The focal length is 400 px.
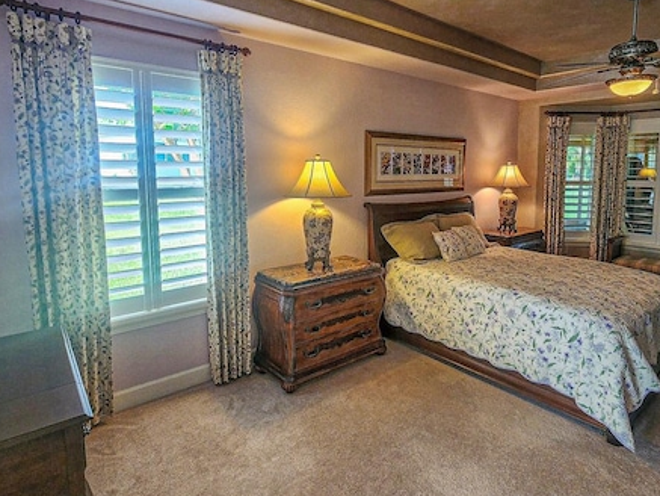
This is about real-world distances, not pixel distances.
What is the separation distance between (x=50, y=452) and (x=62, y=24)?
204 cm

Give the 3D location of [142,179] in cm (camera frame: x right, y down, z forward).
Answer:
(-116, -45, 257)

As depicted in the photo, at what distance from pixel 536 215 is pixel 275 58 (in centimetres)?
409

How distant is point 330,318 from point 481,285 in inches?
44.6

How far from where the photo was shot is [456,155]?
439 cm

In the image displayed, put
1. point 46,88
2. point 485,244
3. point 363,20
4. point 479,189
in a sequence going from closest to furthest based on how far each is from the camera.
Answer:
point 46,88 → point 363,20 → point 485,244 → point 479,189

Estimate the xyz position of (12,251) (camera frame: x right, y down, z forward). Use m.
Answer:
(-1.68, 0.00, 2.29)

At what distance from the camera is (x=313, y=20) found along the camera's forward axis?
256cm

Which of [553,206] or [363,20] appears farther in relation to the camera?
[553,206]

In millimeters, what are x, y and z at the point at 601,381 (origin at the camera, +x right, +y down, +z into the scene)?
(1538, 740, 2249)

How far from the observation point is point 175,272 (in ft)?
9.24

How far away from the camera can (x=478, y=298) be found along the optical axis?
288 cm

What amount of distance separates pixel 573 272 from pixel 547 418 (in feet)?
3.96

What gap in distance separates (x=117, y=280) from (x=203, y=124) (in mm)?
1115

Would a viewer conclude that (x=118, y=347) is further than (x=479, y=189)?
No

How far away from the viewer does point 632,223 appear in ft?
16.6

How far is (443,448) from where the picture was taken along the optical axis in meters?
2.31

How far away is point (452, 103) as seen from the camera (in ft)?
13.9

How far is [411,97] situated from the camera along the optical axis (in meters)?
3.87

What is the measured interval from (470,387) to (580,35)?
10.2ft

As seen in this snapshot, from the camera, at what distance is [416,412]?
2.64m

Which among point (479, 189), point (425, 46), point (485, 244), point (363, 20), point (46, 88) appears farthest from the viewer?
point (479, 189)

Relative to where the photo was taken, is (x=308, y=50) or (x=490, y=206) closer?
(x=308, y=50)
